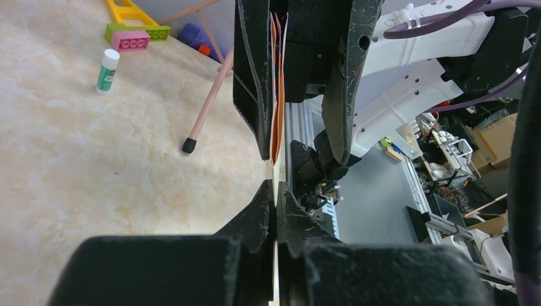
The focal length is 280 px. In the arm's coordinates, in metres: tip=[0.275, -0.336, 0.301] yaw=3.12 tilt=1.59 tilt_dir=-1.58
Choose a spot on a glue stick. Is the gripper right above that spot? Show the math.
Glue stick: at (111, 57)
Spot straight below the gripper: (151, 300)
Error right in the image ~ -0.160 m
Error up in the image ~ 0.282 m
Image right, in the arm's axes = (cos(yaw), sin(yaw)) = (cos(3.12), sin(3.12)) = (-1.000, 0.022)
Image up, in the arm's axes = (-sin(yaw), cos(yaw)) = (-0.022, -1.000)
Move = error right * image right + error up * image up = -0.160 * (-1.000, 0.022) + 0.282 * (-0.022, -1.000) = (0.154, -0.286) m
Target = tip + move = (0.275, -0.336) + (0.154, -0.286) = (0.429, -0.622) m
Distance to move = sqrt(0.154**2 + (-0.286)**2) = 0.325 m
Lined up (within 0.02 m)? 0.325 >= 0.02, so no
